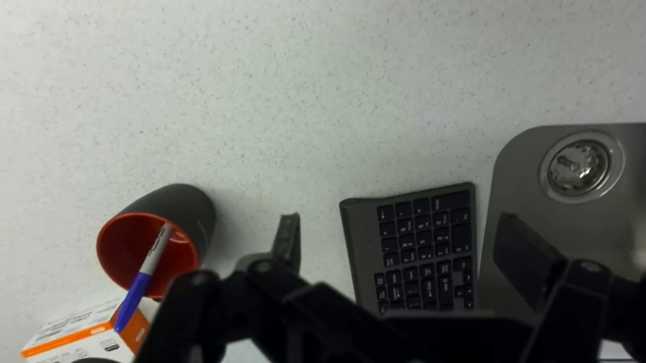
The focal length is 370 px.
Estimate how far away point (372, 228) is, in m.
0.380
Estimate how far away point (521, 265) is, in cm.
13.9
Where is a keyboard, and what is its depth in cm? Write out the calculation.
Location: (409, 231)
Edge pixels: (348, 253), (476, 246)
Apparent span = sqrt((476 - 348)^2 + (253 - 246)^2) = 128 px
Real span ≈ 13.7 cm
Depth = focal length * real span / apparent span = 370 * 13.7 / 128 = 39.6 cm
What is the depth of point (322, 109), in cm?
35.5
